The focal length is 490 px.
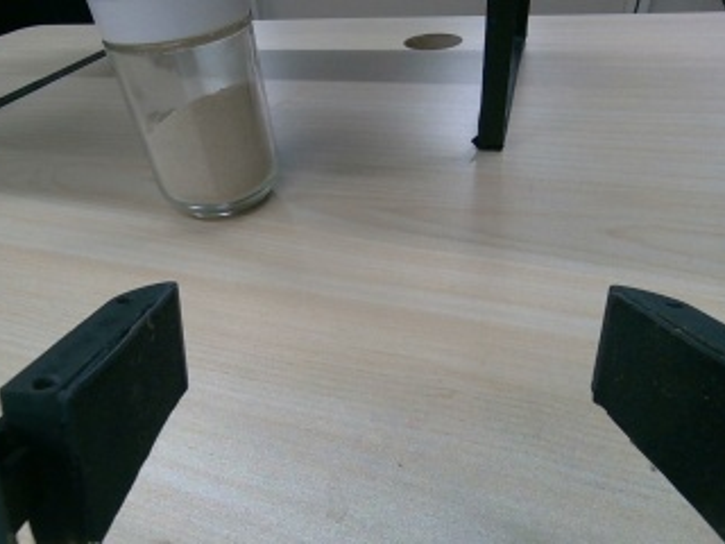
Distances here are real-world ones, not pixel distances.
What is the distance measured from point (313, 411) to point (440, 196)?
0.128m

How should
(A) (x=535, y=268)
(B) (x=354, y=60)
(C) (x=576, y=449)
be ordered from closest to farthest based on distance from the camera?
(C) (x=576, y=449) < (A) (x=535, y=268) < (B) (x=354, y=60)

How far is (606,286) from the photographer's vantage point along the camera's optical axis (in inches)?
7.31

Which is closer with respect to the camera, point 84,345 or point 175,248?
point 84,345

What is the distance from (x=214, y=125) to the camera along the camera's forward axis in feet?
0.694

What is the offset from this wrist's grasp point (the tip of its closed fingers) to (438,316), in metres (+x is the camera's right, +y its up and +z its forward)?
(0.023, -0.010, 0.069)

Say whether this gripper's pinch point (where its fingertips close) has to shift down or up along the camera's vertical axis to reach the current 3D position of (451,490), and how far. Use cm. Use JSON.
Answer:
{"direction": "down", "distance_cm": 5.1}

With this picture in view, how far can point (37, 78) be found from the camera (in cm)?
43.6

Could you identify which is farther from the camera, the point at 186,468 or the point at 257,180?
the point at 257,180

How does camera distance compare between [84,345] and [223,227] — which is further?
[223,227]

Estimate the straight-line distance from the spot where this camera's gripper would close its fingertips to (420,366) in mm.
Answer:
59

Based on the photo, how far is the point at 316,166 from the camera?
267 millimetres

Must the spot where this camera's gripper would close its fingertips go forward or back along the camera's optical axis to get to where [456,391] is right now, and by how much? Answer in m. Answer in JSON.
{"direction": "forward", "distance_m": 0.043}

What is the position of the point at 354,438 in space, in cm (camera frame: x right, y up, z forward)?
(-0.2, -4.9, 14.4)

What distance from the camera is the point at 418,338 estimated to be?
0.174m

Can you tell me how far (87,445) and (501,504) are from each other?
10.4 cm

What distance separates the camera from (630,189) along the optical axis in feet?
0.771

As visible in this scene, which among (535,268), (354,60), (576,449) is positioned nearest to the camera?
(576,449)

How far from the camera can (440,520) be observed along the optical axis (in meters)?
0.125

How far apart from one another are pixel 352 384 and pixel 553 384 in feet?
0.206

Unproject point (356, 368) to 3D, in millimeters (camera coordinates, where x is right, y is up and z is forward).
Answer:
(-2, -32, 166)

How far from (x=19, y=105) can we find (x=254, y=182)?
0.286 metres

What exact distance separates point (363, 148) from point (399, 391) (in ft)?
0.534

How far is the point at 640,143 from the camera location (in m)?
0.267

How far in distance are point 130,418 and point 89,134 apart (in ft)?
1.031

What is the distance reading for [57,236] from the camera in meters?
0.233

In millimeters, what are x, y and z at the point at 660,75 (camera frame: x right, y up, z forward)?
(200, 132, 337)
